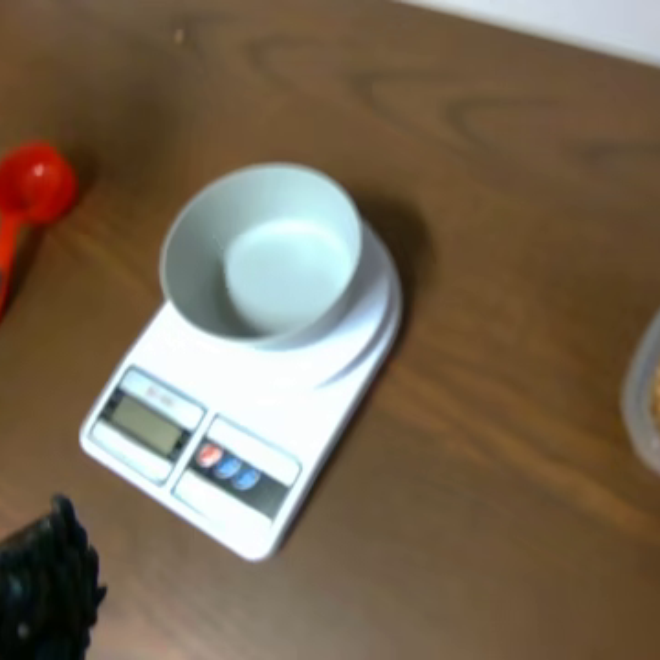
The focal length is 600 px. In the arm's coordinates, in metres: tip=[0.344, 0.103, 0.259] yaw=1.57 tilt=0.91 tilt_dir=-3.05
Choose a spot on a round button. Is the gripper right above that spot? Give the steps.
Round button: pixel (244, 483)
Going straight down, the gripper lands at: (423, 609)
Gap right in the picture ≈ -0.104 m
Gap up in the picture ≈ 0.068 m
Picture right, in the arm's axes = (cos(yaw), sin(yaw)) = (cos(1.57), sin(1.57)) = (0.001, 1.000)
Picture up, in the arm's axes = (-sin(yaw), cos(yaw)) = (-1.000, 0.001)
Move = gap right · picture right + gap up · picture up = -0.104 · (0.001, 1.000) + 0.068 · (-1.000, 0.001) = (-0.068, -0.104) m
Target = tip + move = (0.344, 0.103) + (-0.068, -0.104) = (0.276, -0.001) m
Distance to move = √((-0.068)² + (-0.104)²) = 0.124 m
Lined up (within 0.02 m)? 0.124 ≥ 0.02, so no
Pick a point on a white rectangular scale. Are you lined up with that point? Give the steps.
White rectangular scale: pixel (215, 422)
Going straight down, the gripper lands at: (423, 609)
Gap right in the picture ≈ -0.125 m
Gap up in the picture ≈ 0.104 m
Picture right, in the arm's axes = (cos(yaw), sin(yaw)) = (cos(1.57), sin(1.57)) = (0.001, 1.000)
Picture up, in the arm's axes = (-sin(yaw), cos(yaw)) = (-1.000, 0.001)
Move = gap right · picture right + gap up · picture up = -0.125 · (0.001, 1.000) + 0.104 · (-1.000, 0.001) = (-0.104, -0.125) m
Target = tip + move = (0.344, 0.103) + (-0.104, -0.125) = (0.240, -0.022) m
Distance to move = √((-0.104)² + (-0.125)²) = 0.163 m
Lined up (within 0.02 m)? 0.163 ≥ 0.02, so no
